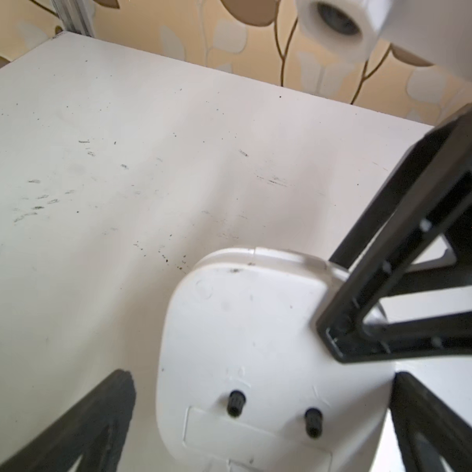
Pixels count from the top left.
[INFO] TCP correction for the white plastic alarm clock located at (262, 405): 0 millimeters left, then 15 millimeters down.
